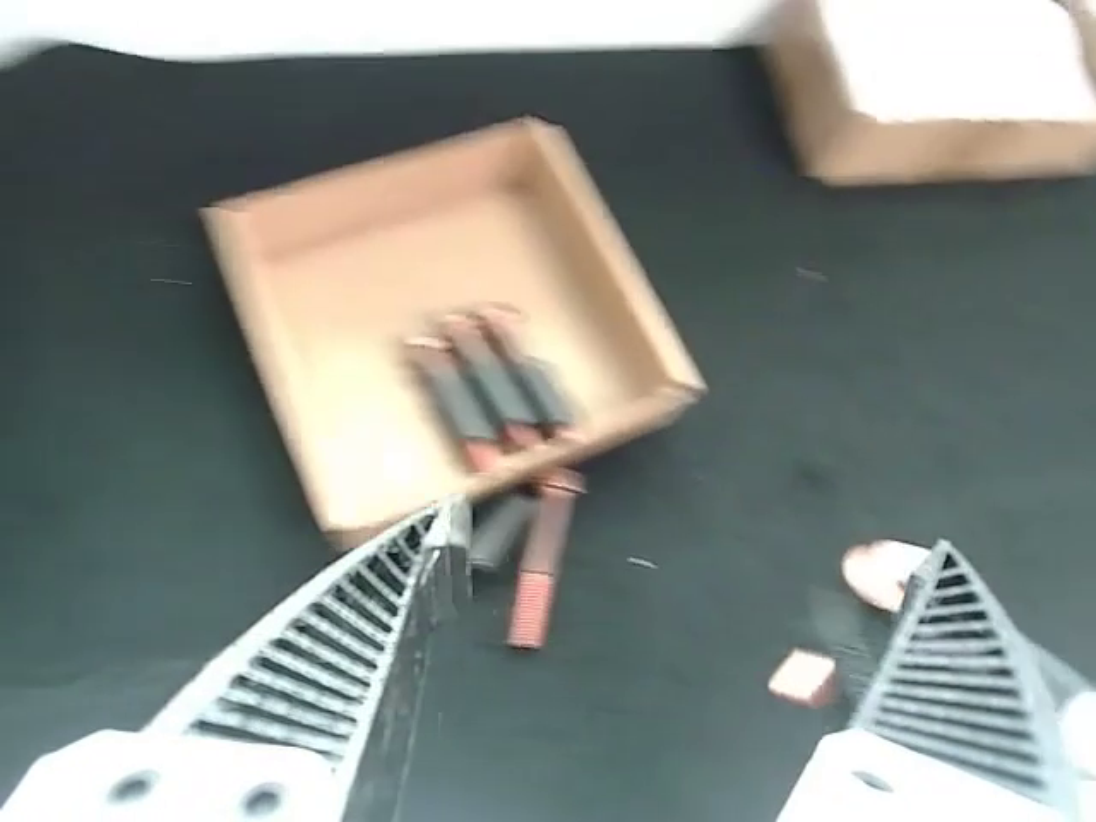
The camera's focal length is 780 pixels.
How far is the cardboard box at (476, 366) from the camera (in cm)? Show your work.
True size ≈ 15.0 cm
Endpoints: (400, 154), (518, 481)
Size in pixels = √((518 − 400)² + (481 − 154)²) = 348 px
Distance from the camera = focal length × true size / size in pixels = 780 × 15.0 / 348 = 33.6 cm
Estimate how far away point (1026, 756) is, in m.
0.077
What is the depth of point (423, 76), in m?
0.399
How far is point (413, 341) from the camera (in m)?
0.338
